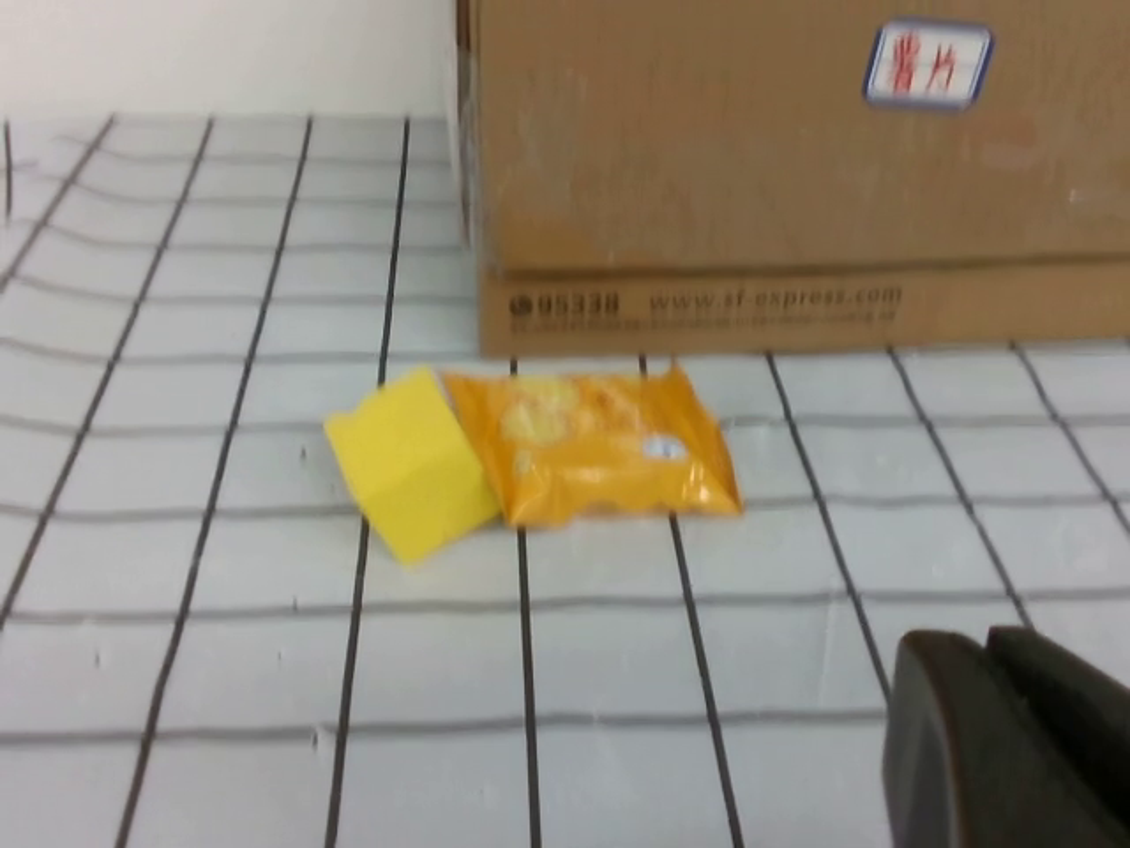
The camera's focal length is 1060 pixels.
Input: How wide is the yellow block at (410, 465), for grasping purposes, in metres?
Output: 0.037 metres
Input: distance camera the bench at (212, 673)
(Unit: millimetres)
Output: 293 millimetres
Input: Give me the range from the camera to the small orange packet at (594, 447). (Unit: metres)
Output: 0.328 metres
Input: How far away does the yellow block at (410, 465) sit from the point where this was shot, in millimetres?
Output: 306 millimetres
